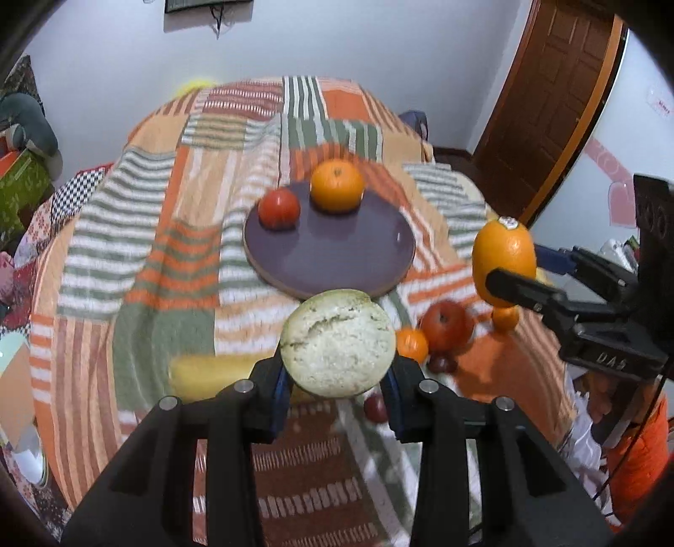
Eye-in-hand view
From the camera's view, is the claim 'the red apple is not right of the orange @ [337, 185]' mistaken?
Yes
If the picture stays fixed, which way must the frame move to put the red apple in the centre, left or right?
Right
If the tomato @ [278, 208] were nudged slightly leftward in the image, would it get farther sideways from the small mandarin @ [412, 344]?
Yes
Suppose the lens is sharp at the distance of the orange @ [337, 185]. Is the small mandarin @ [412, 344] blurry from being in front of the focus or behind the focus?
In front of the focus
